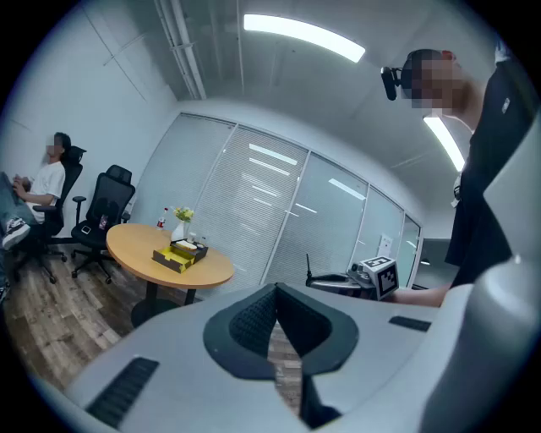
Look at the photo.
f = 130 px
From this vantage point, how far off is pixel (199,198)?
1.45 metres
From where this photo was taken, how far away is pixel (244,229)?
1.48 metres
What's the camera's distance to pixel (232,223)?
1.48 metres
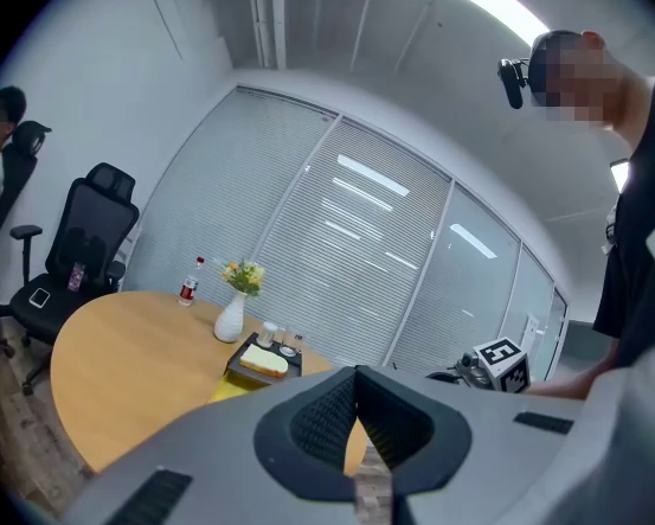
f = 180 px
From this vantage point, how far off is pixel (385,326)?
1.14 metres
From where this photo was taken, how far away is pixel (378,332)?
1.13 metres
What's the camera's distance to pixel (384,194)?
1.23 metres
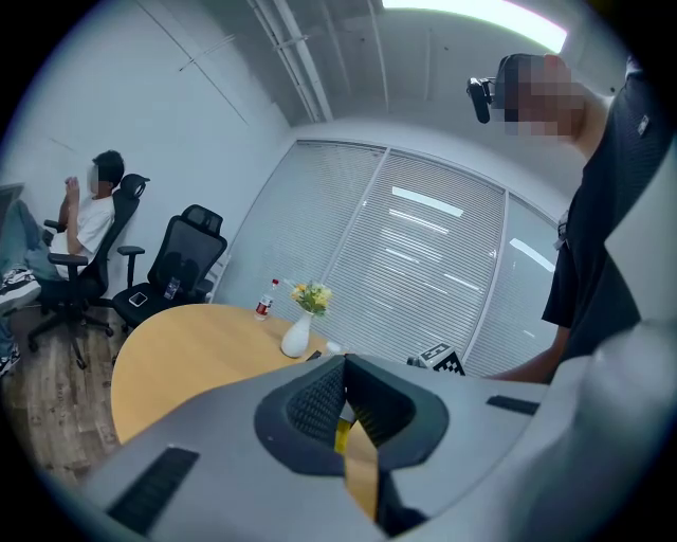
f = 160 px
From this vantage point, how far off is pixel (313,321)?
1.11 metres
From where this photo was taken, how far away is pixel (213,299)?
1.39 metres
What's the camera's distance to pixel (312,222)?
1.26 metres
